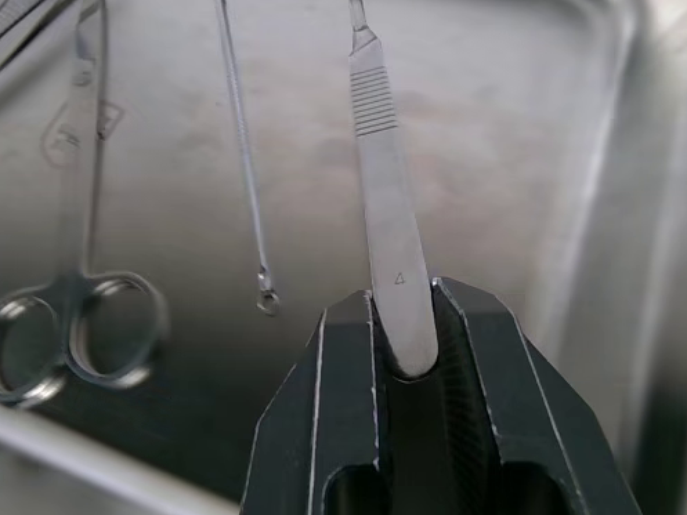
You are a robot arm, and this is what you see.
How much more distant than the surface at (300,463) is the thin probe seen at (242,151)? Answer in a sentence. The depth of the thin probe seen at (242,151) exceeds that of the surface at (300,463) by 7.0 centimeters.
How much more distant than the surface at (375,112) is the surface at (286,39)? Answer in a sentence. The depth of the surface at (286,39) exceeds that of the surface at (375,112) by 3.4 centimeters.
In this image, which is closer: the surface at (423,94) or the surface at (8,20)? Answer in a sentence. Comparing the surface at (423,94) with the surface at (8,20), the nearer to the camera is the surface at (423,94).
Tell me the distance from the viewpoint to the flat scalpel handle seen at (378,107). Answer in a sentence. The estimated depth of the flat scalpel handle seen at (378,107) from the camera is 11.1 centimeters.
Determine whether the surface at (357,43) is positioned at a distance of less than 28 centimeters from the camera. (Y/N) Y
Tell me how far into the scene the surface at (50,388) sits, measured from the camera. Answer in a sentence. The camera is separated from the surface at (50,388) by 11.1 centimeters.
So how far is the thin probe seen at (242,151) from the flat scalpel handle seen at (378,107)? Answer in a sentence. A straight line from the thin probe seen at (242,151) to the flat scalpel handle seen at (378,107) would be 3.7 centimeters long.
